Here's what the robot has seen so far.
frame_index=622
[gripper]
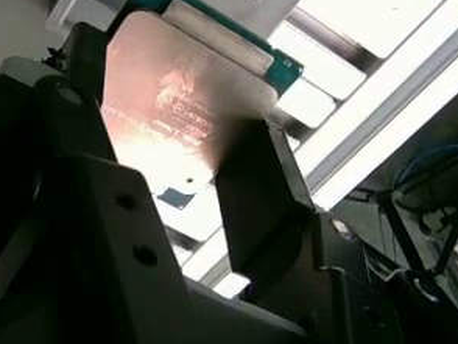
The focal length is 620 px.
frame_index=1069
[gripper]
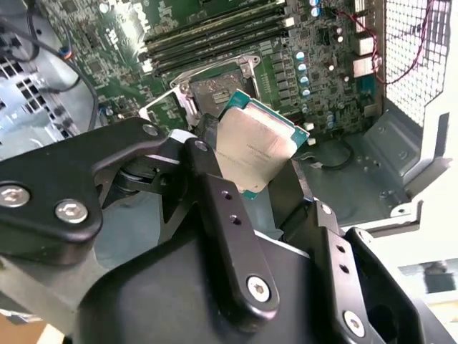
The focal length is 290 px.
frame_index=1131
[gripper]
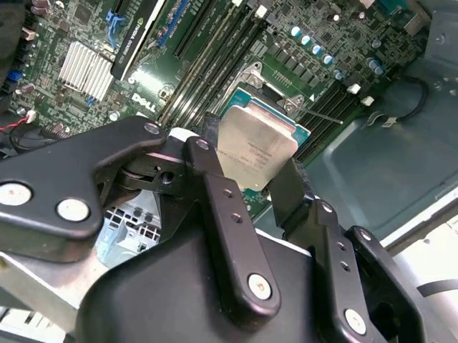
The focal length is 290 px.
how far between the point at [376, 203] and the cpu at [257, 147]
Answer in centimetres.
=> 13.9 centimeters
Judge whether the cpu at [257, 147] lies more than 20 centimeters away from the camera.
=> no
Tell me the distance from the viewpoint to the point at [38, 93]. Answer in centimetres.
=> 28.8 centimeters
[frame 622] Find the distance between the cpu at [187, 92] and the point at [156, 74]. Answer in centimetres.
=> 0.9 centimeters
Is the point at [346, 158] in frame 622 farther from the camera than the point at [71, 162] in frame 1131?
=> yes
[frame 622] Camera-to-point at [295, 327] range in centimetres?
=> 9.5 centimeters
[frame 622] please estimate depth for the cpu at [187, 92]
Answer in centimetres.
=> 14.4 centimeters
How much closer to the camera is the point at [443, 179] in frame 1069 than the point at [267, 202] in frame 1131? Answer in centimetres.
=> 16.4 centimeters
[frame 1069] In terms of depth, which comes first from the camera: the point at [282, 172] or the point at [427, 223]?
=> the point at [282, 172]
